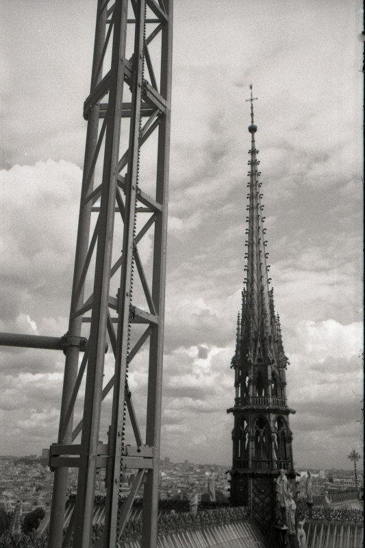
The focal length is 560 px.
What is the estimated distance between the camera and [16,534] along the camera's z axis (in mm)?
20938

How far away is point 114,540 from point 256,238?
38388 millimetres

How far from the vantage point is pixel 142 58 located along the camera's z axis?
963 cm

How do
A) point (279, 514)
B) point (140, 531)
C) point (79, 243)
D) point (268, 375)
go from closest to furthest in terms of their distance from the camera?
point (79, 243), point (140, 531), point (279, 514), point (268, 375)

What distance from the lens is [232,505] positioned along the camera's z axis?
34719mm

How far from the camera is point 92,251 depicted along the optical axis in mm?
9289

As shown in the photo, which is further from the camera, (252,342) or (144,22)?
(252,342)

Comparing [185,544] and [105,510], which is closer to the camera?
[105,510]

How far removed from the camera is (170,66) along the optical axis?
1084cm

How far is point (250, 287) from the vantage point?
42.9 metres

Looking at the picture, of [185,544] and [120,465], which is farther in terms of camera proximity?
[185,544]

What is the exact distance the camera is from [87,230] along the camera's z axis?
9.96 metres

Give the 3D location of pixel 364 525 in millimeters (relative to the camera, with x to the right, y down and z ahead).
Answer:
(1970, 2715, 6090)

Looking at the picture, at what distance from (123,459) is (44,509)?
31.8 metres

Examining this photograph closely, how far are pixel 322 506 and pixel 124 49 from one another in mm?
39098

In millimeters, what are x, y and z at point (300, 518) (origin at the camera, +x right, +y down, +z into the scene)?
(7197, 14918, 34406)

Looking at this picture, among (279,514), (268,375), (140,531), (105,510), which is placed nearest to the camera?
(105,510)

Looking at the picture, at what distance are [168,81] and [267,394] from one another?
30659mm

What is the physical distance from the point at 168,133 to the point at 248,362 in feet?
101

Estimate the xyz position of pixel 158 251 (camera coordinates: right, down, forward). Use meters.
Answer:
(-0.42, -0.40, 9.78)

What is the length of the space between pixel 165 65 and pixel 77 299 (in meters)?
4.87

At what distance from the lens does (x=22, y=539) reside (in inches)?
699

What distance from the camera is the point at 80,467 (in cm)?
780
